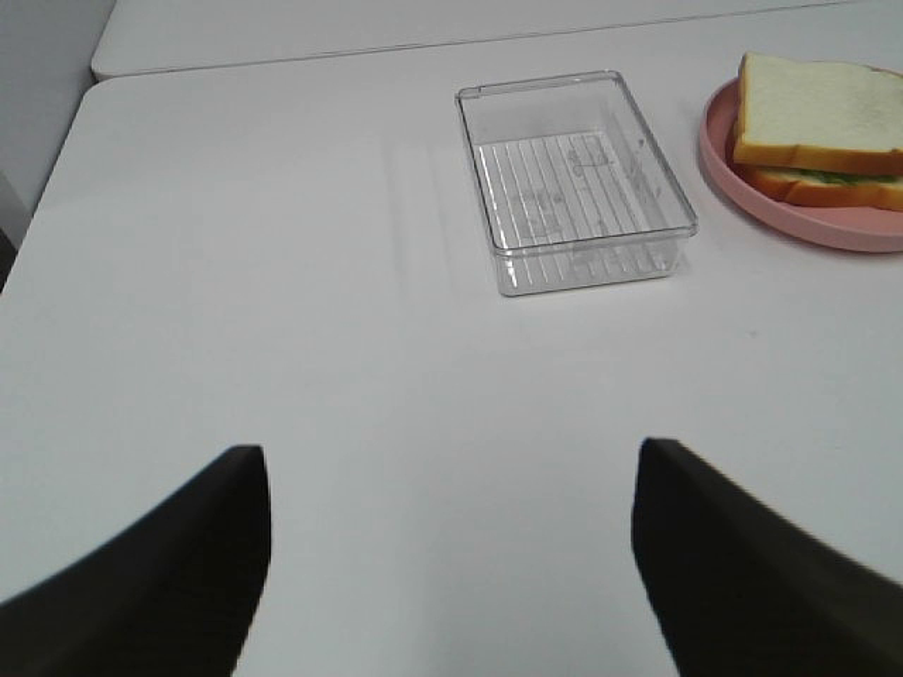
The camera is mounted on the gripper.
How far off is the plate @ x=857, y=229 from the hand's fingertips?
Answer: approx 44.9 cm
